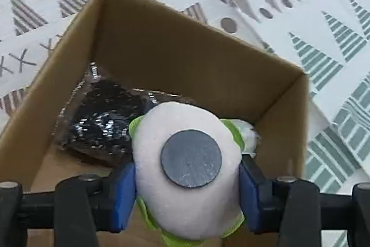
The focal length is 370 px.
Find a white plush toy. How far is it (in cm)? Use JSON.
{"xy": [188, 190], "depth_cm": 12.9}
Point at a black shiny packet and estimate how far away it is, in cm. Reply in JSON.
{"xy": [103, 126], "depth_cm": 23.2}
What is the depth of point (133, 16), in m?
0.243
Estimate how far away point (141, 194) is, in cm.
13.3
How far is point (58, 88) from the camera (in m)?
0.213
